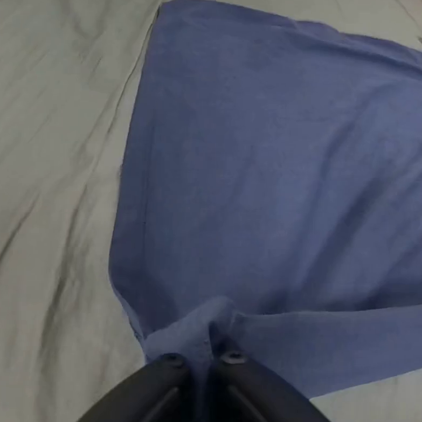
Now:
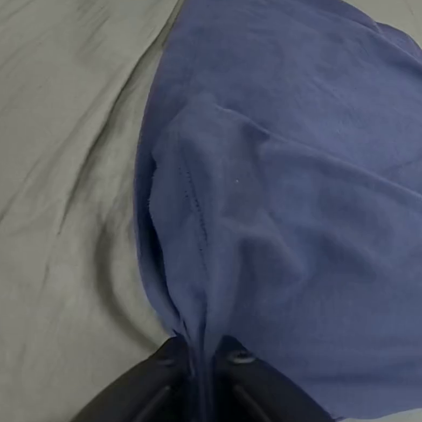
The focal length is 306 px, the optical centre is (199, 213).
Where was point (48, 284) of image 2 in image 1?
[92, 202]
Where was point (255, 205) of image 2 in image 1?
[207, 146]
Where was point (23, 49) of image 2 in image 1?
[50, 86]
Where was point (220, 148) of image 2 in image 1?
[182, 119]
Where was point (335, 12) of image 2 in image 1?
[259, 21]
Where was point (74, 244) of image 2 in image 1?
[105, 180]
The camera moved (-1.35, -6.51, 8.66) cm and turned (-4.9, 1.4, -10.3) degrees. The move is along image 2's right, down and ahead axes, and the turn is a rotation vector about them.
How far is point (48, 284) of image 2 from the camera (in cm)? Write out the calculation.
Same point in image 1: (92, 202)
Lens distortion: too large to triangulate
Depth by eye ≈ 10.8 cm
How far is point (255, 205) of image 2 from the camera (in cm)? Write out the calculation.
Same point in image 1: (207, 146)
Lens distortion: small
Without the rotation = (207, 146) rotated by (4.9, -1.4, 10.3) degrees = (214, 120)
Parallax in y = 120 - 205 = -85 px
Pixels from centre = 120 - 213 = -93 px
Depth = (focal length · move down - pixels from centre · move ahead) / parallax = (306 · (-6.51) - (-93) · 8.66) / (-85) = (-1992.06 - (-805.38)) / (-85) = -1186.68 / (-85) = 14.0 cm
